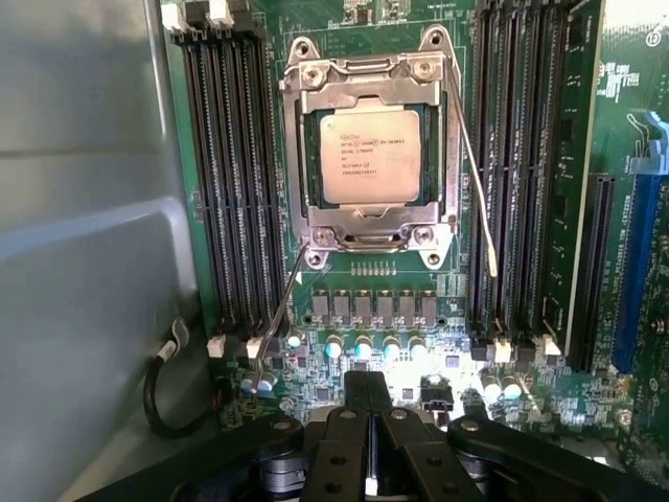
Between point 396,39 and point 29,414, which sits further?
point 396,39

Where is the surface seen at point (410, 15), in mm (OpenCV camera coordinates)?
(32, -100, 169)

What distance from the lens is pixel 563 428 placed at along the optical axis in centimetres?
21.0

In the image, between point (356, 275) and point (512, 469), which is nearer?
point (512, 469)

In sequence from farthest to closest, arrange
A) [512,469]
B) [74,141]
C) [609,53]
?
[609,53] > [74,141] > [512,469]

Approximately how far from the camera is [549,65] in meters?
0.163

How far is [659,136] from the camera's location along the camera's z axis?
160 mm

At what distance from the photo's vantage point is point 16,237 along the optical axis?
0.114 meters

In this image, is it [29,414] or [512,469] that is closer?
[512,469]

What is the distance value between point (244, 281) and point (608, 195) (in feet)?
0.554

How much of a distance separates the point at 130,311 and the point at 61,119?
76mm

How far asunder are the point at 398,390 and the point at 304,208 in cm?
10.8

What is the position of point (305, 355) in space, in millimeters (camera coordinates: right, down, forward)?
(-15, 53, 219)

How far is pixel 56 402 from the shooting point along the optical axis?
0.126 m

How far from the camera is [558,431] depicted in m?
0.211

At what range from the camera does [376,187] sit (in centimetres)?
18.3

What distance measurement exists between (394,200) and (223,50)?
10.1 cm

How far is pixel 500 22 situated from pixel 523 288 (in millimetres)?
113

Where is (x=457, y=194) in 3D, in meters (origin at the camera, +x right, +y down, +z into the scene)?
(0.055, -0.028, 0.184)

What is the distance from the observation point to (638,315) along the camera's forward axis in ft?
0.586

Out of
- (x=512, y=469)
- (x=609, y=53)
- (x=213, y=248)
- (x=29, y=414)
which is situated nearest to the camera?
(x=512, y=469)

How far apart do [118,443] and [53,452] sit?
3.6cm

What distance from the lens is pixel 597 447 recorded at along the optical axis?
204mm
